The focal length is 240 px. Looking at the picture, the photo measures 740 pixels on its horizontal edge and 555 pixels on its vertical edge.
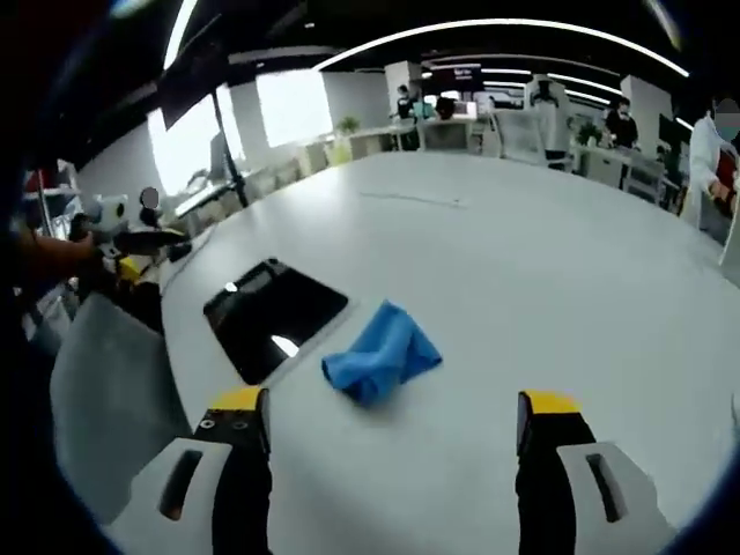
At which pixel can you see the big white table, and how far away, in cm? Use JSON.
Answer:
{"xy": [556, 278], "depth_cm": 27.2}

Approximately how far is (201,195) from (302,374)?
1.097 metres

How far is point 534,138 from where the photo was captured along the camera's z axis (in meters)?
1.201

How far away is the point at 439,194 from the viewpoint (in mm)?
554

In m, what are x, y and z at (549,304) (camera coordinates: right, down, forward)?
(0.200, 0.026, 0.240)

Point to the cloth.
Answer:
(383, 353)

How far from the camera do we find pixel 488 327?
0.234 metres

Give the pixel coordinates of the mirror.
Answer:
(275,315)

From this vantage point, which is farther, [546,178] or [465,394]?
[546,178]

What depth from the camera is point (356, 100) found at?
454.2cm

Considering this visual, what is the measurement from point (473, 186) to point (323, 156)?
475.3 cm

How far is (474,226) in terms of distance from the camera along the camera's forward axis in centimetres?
40.8

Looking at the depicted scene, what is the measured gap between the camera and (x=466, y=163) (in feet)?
2.671

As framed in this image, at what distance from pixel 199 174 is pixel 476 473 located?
2.948 meters

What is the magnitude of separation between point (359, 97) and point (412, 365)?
6.252m

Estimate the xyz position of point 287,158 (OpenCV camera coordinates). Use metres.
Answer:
(-1.818, -2.390, 4.037)

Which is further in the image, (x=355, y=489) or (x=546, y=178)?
(x=546, y=178)

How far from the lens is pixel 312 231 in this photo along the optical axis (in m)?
0.487

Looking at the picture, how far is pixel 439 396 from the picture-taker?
18.8 centimetres

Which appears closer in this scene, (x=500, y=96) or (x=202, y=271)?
(x=202, y=271)
